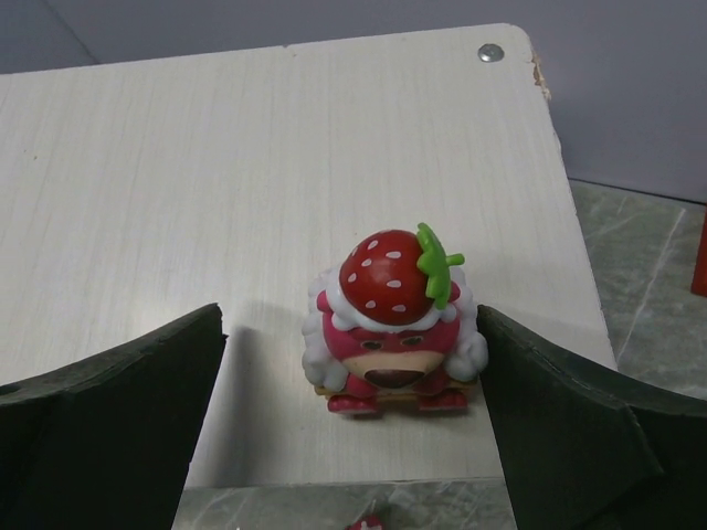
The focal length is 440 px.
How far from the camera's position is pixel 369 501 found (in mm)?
441

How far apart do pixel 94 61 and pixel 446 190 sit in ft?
2.19

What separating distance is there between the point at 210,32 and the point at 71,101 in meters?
0.37

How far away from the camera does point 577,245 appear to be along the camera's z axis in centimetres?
16.2

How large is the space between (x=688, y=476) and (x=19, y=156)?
0.868 ft

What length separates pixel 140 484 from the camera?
0.10 metres

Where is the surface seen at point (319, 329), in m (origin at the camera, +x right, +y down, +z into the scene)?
(-0.012, 0.019, 0.123)

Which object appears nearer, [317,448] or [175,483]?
[175,483]

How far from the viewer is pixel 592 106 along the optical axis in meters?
0.46

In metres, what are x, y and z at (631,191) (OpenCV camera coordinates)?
(0.346, -0.092, 0.553)

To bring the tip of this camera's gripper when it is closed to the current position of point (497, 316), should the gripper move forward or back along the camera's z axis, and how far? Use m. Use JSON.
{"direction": "back", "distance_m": 0.020}

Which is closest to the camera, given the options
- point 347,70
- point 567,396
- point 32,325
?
point 567,396

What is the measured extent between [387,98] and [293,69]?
0.166 ft

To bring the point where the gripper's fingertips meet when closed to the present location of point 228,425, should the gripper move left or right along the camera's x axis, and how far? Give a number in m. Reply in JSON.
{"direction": "left", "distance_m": 0.040}

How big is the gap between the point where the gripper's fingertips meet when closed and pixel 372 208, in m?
0.05

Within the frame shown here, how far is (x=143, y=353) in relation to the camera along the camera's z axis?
0.10 meters

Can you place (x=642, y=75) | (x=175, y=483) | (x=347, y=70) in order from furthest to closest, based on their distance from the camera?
(x=642, y=75) → (x=347, y=70) → (x=175, y=483)

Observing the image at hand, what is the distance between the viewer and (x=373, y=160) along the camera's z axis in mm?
186

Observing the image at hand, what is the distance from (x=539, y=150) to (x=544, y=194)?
2.1 centimetres

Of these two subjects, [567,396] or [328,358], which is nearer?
[567,396]

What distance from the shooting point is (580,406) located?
7.5 centimetres

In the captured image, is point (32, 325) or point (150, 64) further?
point (150, 64)

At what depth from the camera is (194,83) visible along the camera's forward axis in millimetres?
213

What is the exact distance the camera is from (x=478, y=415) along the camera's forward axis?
0.14 meters

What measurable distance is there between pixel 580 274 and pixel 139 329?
166mm

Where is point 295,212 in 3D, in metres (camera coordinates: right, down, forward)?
(-0.027, -0.021, 0.179)

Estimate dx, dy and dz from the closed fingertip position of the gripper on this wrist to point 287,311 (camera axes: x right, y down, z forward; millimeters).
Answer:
(-22, 0, 13)
